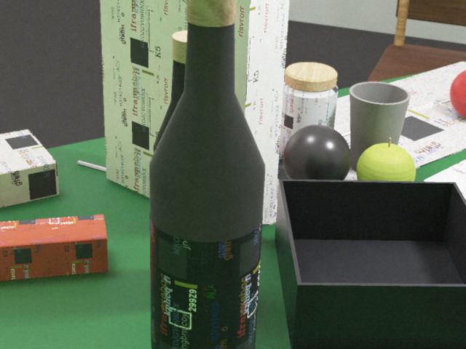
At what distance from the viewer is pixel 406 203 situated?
0.820 metres

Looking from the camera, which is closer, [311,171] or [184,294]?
[184,294]

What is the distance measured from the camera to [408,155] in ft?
2.944

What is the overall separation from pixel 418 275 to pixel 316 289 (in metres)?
0.168

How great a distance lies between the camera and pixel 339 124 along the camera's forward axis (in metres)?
1.087

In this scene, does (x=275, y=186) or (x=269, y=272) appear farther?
(x=275, y=186)

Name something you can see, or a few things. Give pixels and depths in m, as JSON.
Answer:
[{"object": "ball", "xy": [317, 154], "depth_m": 0.877}]

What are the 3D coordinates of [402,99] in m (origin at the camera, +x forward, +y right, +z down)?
(0.954, 0.188, -0.083)

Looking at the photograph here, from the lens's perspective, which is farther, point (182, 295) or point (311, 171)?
point (311, 171)

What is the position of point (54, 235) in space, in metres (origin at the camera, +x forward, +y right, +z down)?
(0.761, -0.158, 0.054)

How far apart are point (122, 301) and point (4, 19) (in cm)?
364.1

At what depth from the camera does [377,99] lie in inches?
38.36

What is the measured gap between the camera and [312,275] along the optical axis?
779 millimetres

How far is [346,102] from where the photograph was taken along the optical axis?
3.782ft

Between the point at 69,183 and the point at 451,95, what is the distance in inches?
19.85

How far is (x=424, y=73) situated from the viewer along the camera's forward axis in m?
1.264

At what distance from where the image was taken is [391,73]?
2.325 meters

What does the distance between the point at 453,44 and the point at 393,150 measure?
331.0cm
